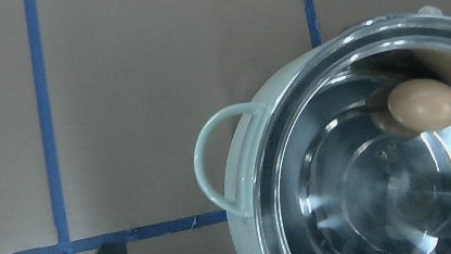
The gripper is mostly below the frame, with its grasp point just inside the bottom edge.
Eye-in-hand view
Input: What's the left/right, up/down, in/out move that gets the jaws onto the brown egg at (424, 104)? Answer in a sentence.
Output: The move is 0.134 metres right, 0.008 metres up and 0.237 metres forward.
